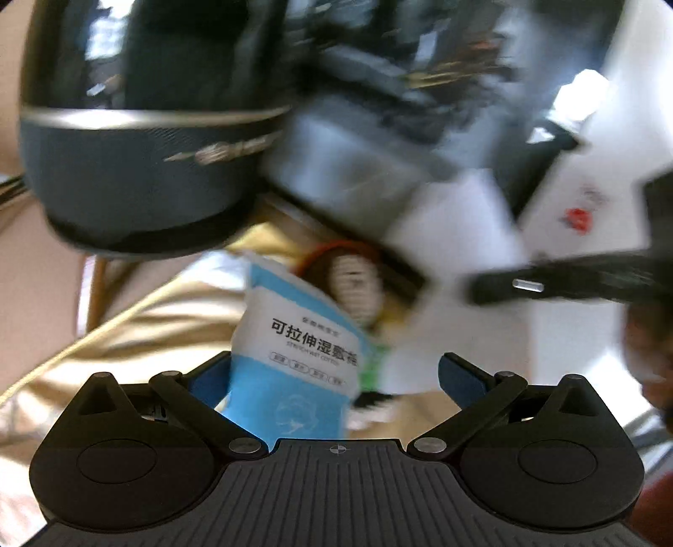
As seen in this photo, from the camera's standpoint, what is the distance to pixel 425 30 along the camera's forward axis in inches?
9.24

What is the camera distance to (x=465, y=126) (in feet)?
1.12

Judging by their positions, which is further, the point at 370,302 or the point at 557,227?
the point at 557,227

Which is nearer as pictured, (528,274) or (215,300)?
(528,274)

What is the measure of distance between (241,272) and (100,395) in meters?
0.19

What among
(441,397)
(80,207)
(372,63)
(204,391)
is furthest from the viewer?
(372,63)

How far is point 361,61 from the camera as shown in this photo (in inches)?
10.71

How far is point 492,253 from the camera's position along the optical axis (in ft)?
0.54

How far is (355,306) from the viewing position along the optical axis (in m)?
0.20

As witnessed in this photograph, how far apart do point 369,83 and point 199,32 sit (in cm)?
22.2

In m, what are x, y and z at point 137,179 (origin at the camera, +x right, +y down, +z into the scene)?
(-0.097, -0.048, 0.127)

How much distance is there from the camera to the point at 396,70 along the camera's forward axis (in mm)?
263

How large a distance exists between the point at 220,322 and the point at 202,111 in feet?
0.46

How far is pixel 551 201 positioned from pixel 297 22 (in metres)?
0.39

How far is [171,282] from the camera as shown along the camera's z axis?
21.9cm

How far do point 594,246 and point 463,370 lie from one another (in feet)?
1.32

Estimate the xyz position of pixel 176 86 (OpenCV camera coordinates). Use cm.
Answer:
(-7.7, -9.1, 11.6)

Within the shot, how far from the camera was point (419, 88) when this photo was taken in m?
0.27

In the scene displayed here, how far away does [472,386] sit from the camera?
4.04 inches

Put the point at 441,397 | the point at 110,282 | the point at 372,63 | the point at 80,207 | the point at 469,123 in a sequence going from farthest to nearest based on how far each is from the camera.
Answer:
the point at 469,123, the point at 372,63, the point at 441,397, the point at 110,282, the point at 80,207

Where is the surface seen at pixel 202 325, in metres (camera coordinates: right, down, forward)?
(-0.093, 0.033, 0.204)

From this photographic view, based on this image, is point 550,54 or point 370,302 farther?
point 550,54

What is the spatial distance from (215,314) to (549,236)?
1.419 feet
